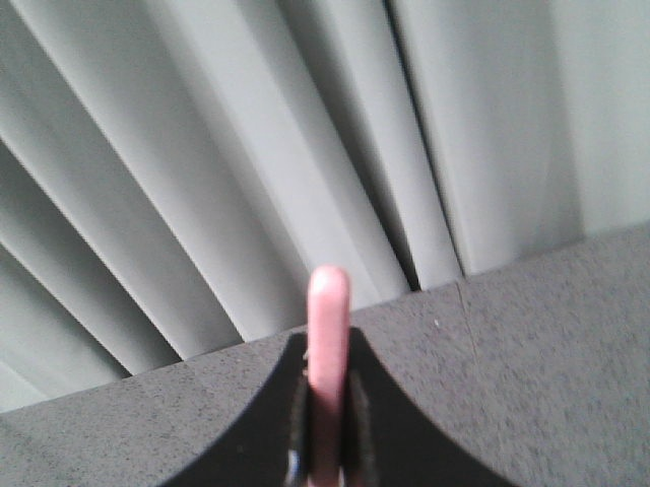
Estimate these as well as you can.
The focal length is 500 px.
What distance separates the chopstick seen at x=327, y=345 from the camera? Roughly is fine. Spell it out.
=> eighty-nine millimetres
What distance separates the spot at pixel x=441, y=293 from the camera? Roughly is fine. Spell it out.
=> four hundred sixty-one millimetres
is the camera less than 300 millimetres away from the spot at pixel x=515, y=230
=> no
